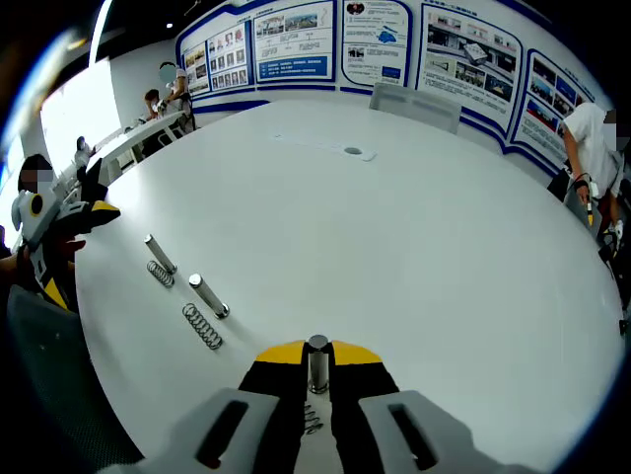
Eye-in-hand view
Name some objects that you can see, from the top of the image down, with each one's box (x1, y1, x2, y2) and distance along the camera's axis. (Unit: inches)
1. gray chair: [370, 83, 461, 134], 25.7 in
2. metal coil spring: [147, 260, 175, 288], 7.8 in
3. metal coil spring: [182, 303, 223, 351], 6.5 in

